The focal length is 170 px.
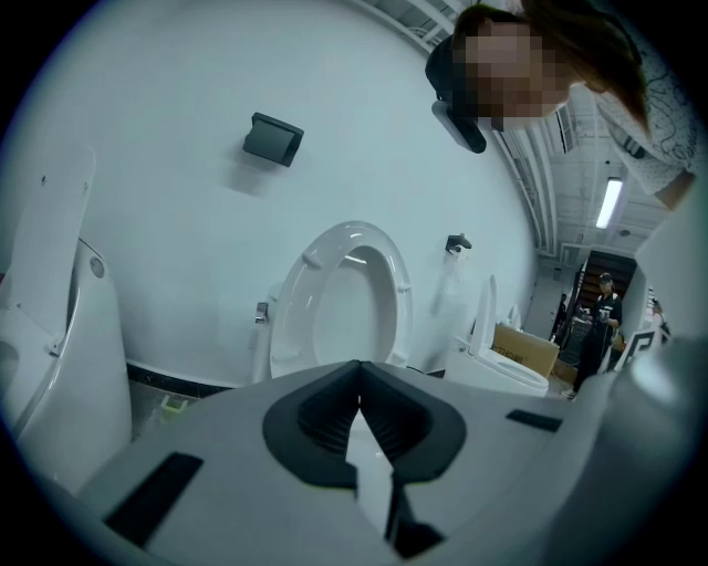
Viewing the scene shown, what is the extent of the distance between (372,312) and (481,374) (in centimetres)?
89.6

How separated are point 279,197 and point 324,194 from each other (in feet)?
0.55

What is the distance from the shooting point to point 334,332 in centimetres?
38.1

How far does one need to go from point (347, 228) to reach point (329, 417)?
1.144 ft

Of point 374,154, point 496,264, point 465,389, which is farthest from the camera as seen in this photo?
point 496,264

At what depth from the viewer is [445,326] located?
116.0 centimetres

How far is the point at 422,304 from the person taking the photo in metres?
0.97

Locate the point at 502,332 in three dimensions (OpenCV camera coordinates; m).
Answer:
(1.326, 0.447, 1.180)

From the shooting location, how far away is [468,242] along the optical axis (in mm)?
948

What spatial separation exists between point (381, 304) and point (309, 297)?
205 mm

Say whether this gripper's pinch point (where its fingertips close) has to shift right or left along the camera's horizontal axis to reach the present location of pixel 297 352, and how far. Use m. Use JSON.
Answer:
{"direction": "left", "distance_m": 0.116}

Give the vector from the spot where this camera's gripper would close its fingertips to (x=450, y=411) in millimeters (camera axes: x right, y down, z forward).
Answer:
(27, -6, -63)

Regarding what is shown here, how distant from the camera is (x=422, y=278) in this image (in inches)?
36.22

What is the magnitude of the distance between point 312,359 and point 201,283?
49.0 centimetres

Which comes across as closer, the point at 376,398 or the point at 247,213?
the point at 376,398

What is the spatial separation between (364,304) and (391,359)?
16.1 cm

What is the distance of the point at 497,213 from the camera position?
4.287 feet

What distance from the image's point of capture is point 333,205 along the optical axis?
1.992ft

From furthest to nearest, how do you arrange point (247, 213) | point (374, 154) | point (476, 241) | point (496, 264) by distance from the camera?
1. point (496, 264)
2. point (476, 241)
3. point (374, 154)
4. point (247, 213)

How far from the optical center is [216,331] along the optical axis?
497 millimetres

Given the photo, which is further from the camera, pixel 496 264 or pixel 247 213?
pixel 496 264

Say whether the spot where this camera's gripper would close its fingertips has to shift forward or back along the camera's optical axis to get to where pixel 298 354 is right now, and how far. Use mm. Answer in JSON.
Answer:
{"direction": "forward", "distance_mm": 180}

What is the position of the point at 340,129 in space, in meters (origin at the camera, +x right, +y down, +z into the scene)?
(-0.062, -0.631, 0.543)

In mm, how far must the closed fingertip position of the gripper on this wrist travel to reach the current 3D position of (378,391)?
32

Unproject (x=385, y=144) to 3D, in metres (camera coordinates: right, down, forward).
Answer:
(0.142, -0.650, 0.643)

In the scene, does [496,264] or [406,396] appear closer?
[406,396]

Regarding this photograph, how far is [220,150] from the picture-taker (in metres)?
0.38
